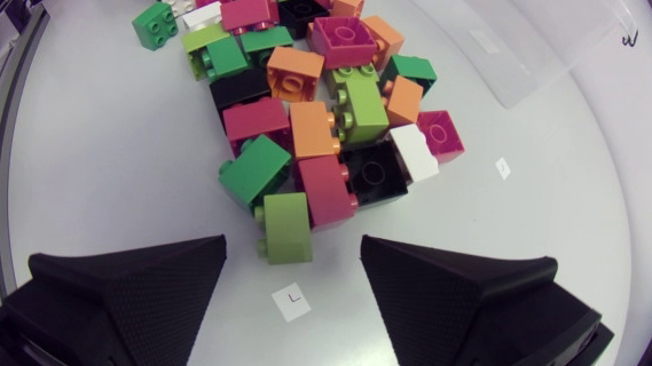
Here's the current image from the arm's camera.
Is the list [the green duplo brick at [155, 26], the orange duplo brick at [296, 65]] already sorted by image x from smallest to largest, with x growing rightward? yes
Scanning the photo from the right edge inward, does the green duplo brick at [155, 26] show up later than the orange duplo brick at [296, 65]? yes
